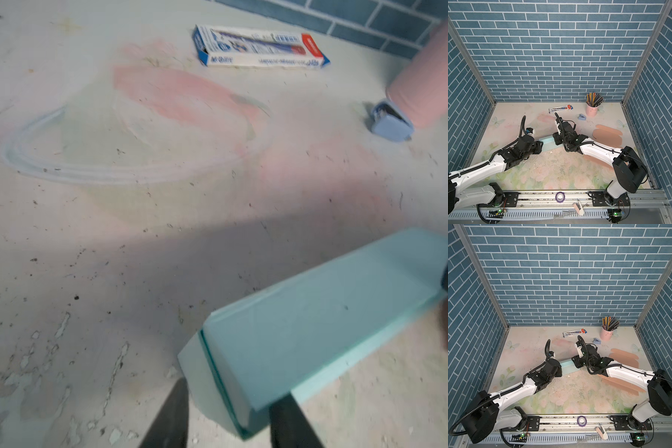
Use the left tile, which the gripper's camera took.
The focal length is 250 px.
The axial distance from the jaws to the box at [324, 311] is 0.02 metres.
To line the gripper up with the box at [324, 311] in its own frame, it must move 0.02 metres up.
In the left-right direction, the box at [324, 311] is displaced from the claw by 0.04 metres to the right.
